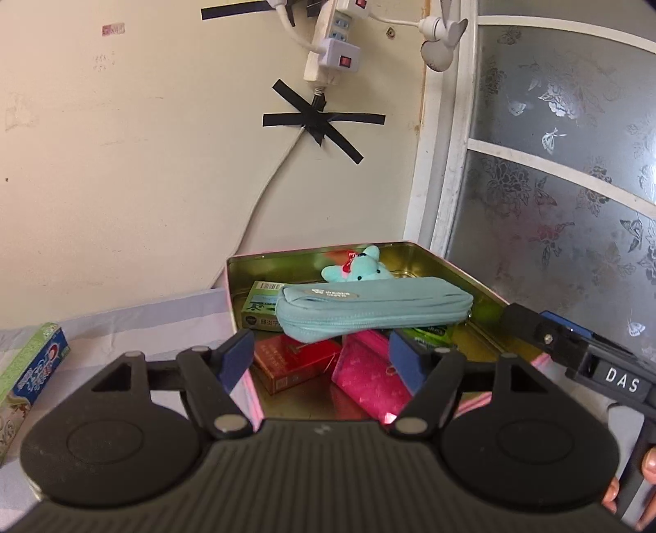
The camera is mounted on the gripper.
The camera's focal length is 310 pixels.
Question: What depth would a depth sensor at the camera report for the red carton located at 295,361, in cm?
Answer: 28.4

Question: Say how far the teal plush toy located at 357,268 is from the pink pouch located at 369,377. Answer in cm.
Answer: 17.7

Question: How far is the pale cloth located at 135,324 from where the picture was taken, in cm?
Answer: 34.1

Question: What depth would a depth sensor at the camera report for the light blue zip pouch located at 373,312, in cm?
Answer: 27.1

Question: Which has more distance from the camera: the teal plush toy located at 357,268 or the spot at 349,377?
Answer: teal plush toy located at 357,268

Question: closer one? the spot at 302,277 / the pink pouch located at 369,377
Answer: pink pouch located at 369,377

